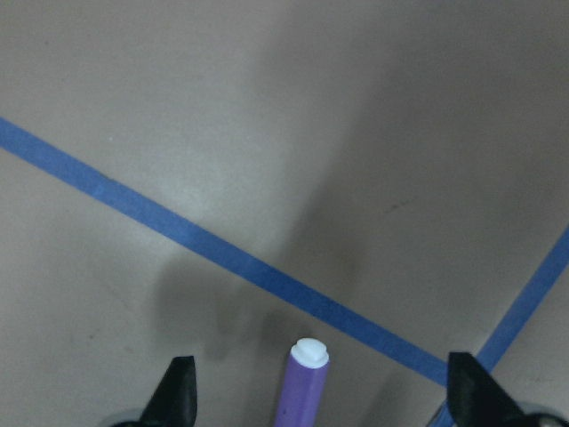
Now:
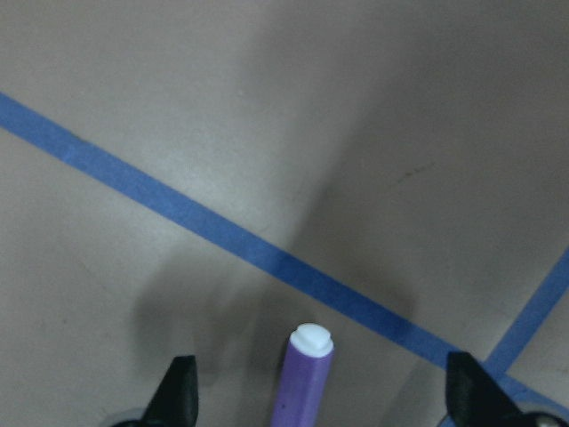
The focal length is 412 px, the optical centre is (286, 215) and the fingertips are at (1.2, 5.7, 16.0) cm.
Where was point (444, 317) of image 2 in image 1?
[428, 332]
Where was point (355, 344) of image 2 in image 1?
[348, 356]
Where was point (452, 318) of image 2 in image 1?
[435, 333]
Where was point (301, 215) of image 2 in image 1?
[300, 243]
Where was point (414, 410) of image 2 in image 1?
[403, 415]
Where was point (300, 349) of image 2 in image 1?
[299, 361]
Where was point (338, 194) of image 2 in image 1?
[332, 224]
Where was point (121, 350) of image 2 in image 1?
[141, 361]
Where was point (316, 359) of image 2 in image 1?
[314, 370]
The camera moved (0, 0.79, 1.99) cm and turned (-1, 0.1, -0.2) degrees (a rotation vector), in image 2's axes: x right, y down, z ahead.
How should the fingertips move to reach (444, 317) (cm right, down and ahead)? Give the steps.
Match in image 1: (428, 332)
Lens distortion: small
Without the rotation = (428, 332) rotated by (1, -0.1, 0.2) degrees = (426, 325)
Disparity in x = 426 - 444 = -18 px
Pixels from centre = 426 - 286 = 140 px
Depth = (focal length * move right - pixels from centre * move ahead) / disparity = (412 * 0 - 140 * 1.99) / (-18) = (0 - 278.6) / (-18) = -278.6 / (-18) = 15.5 cm
Right of the camera = (x - centre x) * depth / focal length = (444 - 286) * 15.5 / 412 = 5.9 cm
Down from the camera = (y - centre y) * depth / focal length = (317 - 215) * 15.5 / 412 = 3.8 cm
From the fingertips = (right, down, depth) - fingertips = (5.9, 3.8, 15.5) - (1.2, 5.7, 16.0) = (4.7, -1.9, -0.5) cm
Between the fingers? no
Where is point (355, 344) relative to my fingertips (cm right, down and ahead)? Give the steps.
Match in image 1: (348, 356)
Lens distortion: small
Without the rotation = (348, 356) rotated by (1, -0.1, 0.2) degrees = (346, 348)
Disparity in x = 346 - 355 = -9 px, too small to triangulate
Depth by eye: about 15.3 cm
Right of the camera = (x - centre x) * depth / focal length = (355 - 286) * 15.3 / 412 = 2.6 cm
Down from the camera = (y - centre y) * depth / focal length = (344 - 215) * 15.3 / 412 = 4.8 cm
From the fingertips = (right, down, depth) - fingertips = (2.6, 4.8, 15.3) - (1.2, 5.7, 16.0) = (1.4, -0.9, -0.7) cm
Between the fingers? yes
